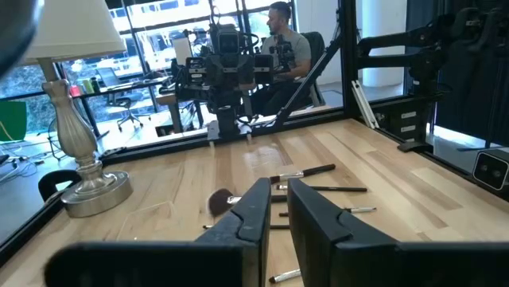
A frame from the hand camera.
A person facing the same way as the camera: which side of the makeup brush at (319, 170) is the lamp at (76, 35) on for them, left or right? Left.
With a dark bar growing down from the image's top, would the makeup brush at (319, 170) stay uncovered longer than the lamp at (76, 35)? Yes.
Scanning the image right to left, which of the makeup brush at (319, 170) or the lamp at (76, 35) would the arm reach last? The lamp.
